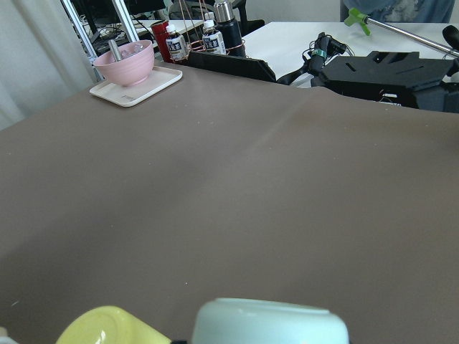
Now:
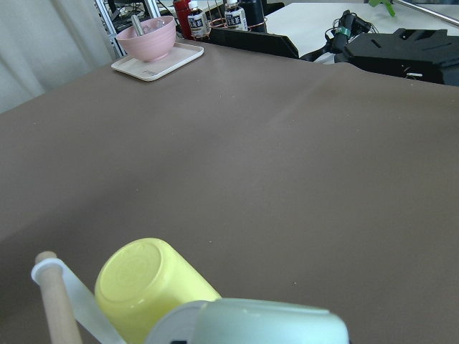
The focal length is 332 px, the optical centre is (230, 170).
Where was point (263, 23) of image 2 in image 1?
[241, 45]
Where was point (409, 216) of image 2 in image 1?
[387, 250]
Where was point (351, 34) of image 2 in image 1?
[328, 55]
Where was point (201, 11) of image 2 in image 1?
[179, 35]
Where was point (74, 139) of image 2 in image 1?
[50, 170]
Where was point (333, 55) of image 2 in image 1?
[310, 76]
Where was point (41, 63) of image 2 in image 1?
[19, 87]
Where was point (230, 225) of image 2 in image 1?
[207, 264]
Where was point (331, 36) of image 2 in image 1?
[308, 57]
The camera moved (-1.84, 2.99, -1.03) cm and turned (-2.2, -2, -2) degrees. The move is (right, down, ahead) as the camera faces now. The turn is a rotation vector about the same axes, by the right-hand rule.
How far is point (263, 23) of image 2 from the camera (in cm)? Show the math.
In image 1: (241, 45)
Lens distortion: small
Without the rotation = (241, 45) rotated by (2.2, 2, 2) degrees = (258, 31)
Parallax in y = 31 - 23 = 8 px, too small to triangulate
Depth by eye ≈ 110.4 cm
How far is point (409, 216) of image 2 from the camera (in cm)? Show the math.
In image 1: (387, 250)
Lens distortion: small
Without the rotation = (387, 250) rotated by (2.2, 2, 2) degrees = (397, 244)
Parallax in y = 244 - 216 = 28 px
Pixels from centre = 244 - 170 = 74 px
Depth = (focal length * move down - pixels from centre * move ahead) / parallax = (332 * 2.99 - 74 * (-1.03)) / 28 = (992.68 - (-76.22)) / 28 = 1068.9 / 28 = 38.2 cm
